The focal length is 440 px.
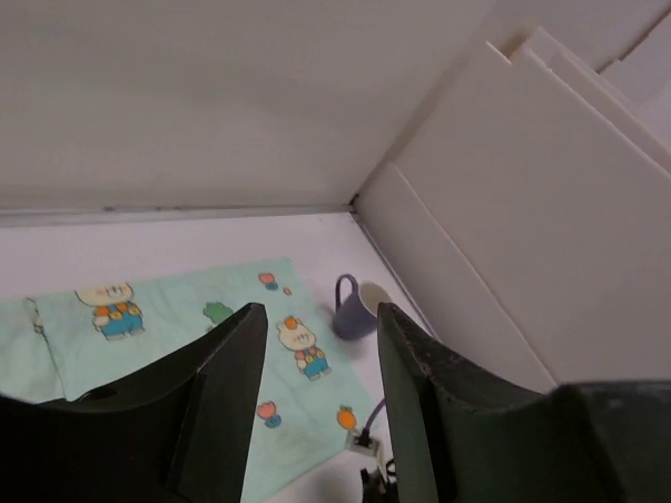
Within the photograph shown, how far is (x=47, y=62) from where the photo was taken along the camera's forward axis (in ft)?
1.608

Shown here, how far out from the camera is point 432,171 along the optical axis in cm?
100.7

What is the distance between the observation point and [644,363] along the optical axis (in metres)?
0.752

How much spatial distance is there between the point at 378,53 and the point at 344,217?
16.01 inches

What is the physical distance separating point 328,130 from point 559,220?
478 mm

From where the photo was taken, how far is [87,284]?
60.1 cm

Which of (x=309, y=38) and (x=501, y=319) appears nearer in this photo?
(x=309, y=38)

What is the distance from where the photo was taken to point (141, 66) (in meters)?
0.552

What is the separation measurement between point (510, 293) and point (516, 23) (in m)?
0.581

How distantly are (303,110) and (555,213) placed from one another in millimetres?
515

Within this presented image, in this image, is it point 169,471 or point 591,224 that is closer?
point 169,471

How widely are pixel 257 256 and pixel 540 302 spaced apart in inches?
22.28

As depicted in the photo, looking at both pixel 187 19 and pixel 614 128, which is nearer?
pixel 187 19

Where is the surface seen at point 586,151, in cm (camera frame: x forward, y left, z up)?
(79.0, -45.8, 18.1)

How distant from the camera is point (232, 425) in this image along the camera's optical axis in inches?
4.02

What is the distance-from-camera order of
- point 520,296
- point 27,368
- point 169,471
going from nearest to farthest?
point 169,471
point 27,368
point 520,296

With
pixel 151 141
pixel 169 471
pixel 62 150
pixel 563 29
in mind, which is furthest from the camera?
pixel 563 29

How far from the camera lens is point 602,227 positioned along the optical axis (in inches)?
30.83

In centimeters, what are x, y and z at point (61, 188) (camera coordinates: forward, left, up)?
(63.3, 40.0, 9.2)

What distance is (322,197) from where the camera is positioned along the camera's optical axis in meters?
1.061

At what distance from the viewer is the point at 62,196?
0.644 meters

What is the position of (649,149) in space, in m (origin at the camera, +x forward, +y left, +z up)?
(0.818, -0.593, 0.192)

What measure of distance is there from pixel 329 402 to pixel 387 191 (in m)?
0.572
